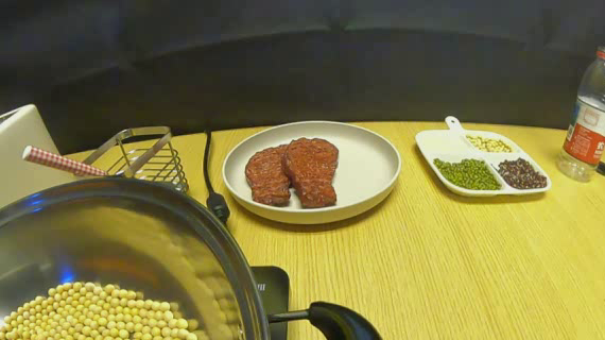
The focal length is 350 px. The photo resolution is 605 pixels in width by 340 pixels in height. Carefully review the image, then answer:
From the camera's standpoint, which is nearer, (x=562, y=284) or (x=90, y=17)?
(x=562, y=284)

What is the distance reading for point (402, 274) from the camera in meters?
0.268

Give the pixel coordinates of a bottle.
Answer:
(590, 113)

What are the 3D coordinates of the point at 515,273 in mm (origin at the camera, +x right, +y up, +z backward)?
(196, -95, -252)

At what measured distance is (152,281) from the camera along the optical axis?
0.172m

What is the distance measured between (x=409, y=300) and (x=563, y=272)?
6.58 inches

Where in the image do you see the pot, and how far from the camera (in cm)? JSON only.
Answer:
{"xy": [87, 240], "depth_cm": 17.9}

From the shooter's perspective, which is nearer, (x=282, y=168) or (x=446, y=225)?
(x=446, y=225)

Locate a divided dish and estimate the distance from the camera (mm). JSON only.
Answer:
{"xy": [485, 165], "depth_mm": 391}

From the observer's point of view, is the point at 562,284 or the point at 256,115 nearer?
the point at 562,284

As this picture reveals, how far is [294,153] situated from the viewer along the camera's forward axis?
0.391 metres

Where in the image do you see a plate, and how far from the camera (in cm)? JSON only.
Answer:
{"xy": [368, 165], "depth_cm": 40.8}

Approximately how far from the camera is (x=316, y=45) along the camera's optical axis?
0.456 metres

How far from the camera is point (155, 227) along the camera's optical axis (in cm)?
16.3

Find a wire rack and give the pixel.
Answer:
[139,154]

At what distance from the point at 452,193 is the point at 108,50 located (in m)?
0.517

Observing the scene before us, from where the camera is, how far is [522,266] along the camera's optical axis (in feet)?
0.846

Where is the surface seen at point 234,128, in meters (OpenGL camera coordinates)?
(-0.106, 0.078, -0.529)

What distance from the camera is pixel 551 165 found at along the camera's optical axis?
411 mm

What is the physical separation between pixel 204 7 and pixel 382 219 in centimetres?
38.7

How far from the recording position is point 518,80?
46.8cm

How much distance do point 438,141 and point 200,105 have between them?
1.151 feet
